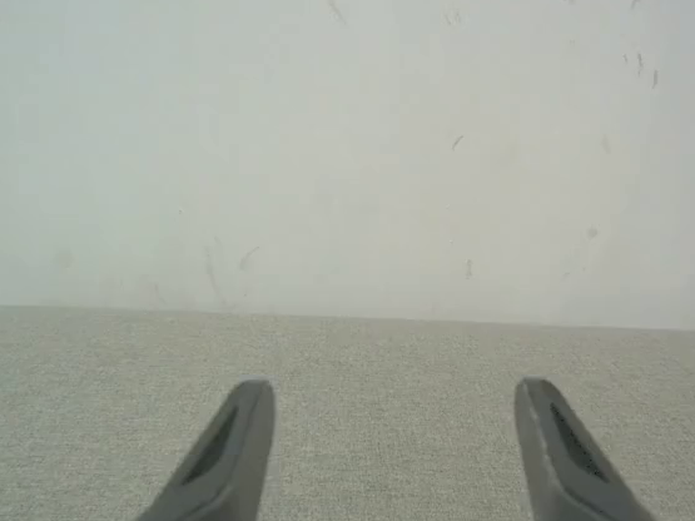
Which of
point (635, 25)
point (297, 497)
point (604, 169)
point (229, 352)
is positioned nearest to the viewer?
point (297, 497)

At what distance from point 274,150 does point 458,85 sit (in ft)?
0.592

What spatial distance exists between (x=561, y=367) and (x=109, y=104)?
45.2 cm

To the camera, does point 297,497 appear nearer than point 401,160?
Yes

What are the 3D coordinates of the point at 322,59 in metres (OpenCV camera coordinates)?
(-0.020, -0.177, 0.566)

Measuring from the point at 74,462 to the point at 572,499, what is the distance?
29.9 centimetres

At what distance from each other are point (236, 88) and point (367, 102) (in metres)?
0.117

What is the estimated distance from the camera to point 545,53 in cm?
55.5

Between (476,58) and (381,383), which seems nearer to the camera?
(381,383)

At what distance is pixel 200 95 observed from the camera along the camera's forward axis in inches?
22.88

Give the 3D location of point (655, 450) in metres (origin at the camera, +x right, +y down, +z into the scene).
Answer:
(0.166, 0.102, 0.311)

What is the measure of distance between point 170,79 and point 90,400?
318 mm

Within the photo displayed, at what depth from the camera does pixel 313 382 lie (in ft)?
1.254

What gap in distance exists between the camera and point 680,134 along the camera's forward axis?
22.83 inches

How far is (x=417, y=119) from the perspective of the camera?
58.4cm

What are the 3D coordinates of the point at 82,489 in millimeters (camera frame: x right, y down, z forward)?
(-122, 106, 293)

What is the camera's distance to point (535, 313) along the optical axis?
26.07 inches

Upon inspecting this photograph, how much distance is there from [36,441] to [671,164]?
58.1 cm

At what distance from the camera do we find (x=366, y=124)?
0.586 meters

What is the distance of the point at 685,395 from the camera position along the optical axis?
0.364 metres

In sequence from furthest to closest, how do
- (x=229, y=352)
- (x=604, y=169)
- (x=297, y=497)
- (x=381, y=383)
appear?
(x=604, y=169) → (x=229, y=352) → (x=381, y=383) → (x=297, y=497)

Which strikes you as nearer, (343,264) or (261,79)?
(261,79)

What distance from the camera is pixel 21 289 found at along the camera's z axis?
0.664m
